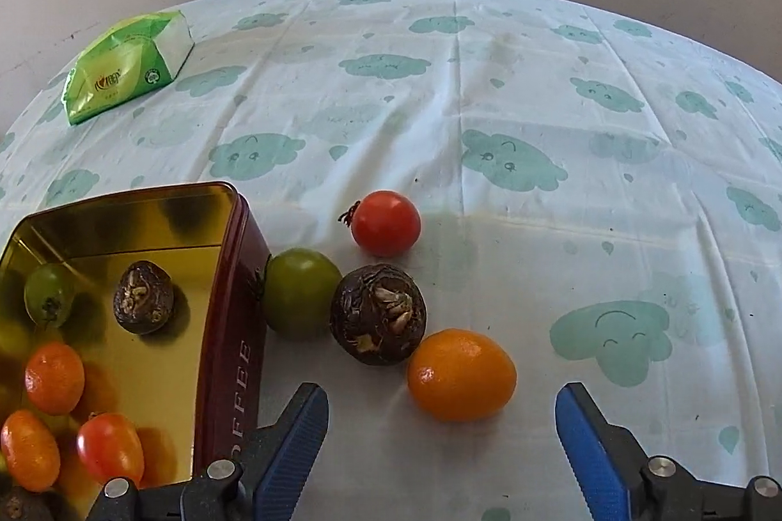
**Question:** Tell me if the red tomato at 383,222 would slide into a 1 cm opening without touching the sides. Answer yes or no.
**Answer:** no

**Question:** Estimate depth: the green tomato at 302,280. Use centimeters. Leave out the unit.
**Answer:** 14.4

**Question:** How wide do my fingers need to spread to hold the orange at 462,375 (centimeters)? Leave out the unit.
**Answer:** 4.0

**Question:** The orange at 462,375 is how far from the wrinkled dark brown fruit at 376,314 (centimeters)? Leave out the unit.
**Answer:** 3.8

